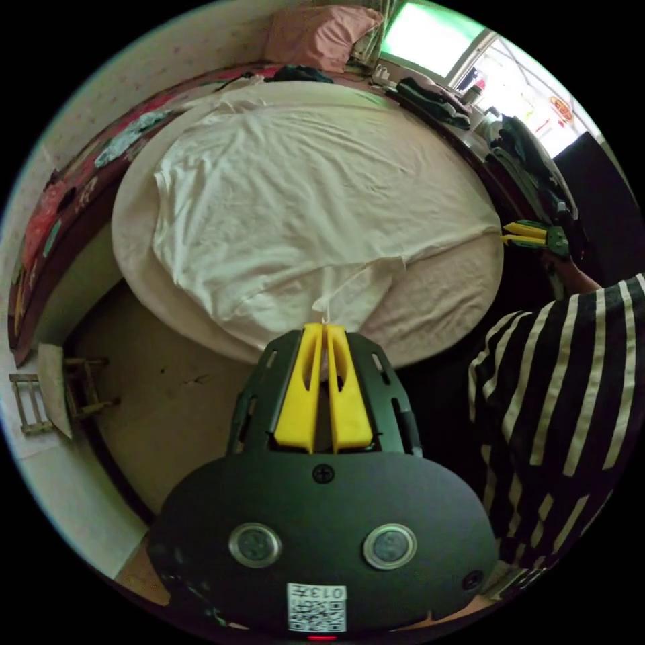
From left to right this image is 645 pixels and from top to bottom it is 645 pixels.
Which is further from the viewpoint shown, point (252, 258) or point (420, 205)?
point (420, 205)

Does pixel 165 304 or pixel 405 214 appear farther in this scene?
pixel 405 214

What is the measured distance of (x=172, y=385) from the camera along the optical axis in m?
0.903

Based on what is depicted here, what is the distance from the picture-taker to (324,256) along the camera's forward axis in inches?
10.33

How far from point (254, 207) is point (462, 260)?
41.6cm

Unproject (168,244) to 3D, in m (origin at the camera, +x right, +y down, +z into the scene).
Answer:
(-0.242, -0.129, 0.215)

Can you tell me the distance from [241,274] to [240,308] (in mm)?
50

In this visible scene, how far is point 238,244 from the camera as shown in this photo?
0.782ft

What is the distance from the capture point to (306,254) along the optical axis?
0.847 feet

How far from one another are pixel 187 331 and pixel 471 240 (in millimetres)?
598

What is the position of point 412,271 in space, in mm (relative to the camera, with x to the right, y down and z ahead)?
(148, -95, 292)

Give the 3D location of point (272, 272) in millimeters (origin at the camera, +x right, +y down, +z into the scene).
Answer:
(-73, -76, 246)

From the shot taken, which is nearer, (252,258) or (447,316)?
(252,258)

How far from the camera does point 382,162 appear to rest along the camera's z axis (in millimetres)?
322

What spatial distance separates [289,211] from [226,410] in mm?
1093

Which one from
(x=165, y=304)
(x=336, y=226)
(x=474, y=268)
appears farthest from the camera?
(x=474, y=268)

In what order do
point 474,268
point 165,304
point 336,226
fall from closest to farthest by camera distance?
point 165,304 < point 336,226 < point 474,268

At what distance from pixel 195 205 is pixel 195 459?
4.520ft

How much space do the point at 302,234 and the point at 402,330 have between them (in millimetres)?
210

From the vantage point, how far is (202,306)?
217 mm

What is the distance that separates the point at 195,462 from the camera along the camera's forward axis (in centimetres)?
86.4

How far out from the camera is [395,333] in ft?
0.893

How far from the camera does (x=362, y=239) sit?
27.8cm
